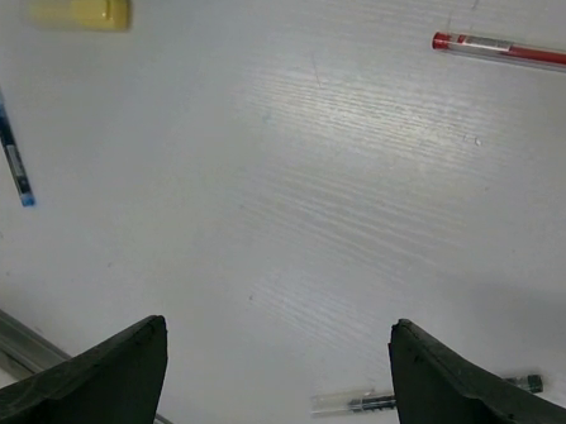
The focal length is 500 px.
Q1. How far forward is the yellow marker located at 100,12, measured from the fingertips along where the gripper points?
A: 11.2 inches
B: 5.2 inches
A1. A

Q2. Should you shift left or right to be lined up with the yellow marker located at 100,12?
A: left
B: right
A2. A

